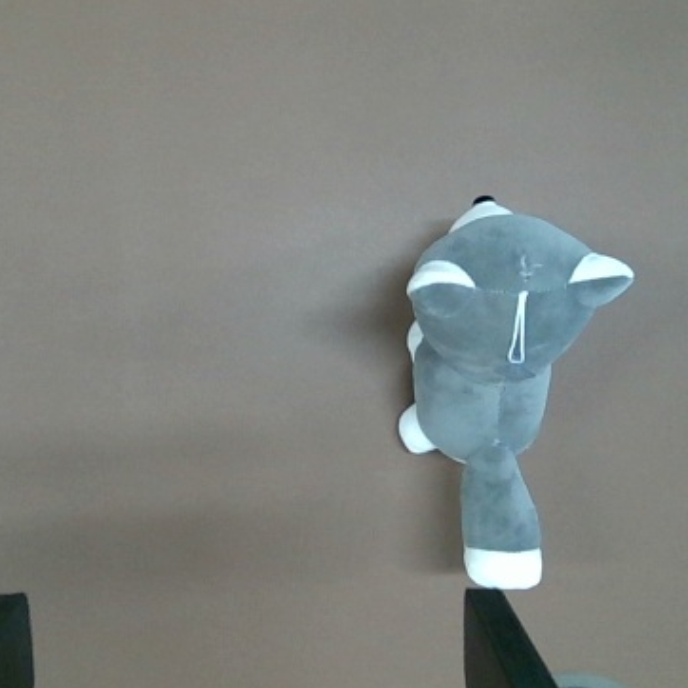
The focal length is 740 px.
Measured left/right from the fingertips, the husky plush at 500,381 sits 15.1 centimetres right.
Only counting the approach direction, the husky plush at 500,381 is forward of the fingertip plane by 33.3 centimetres.
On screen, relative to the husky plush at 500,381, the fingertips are lower.
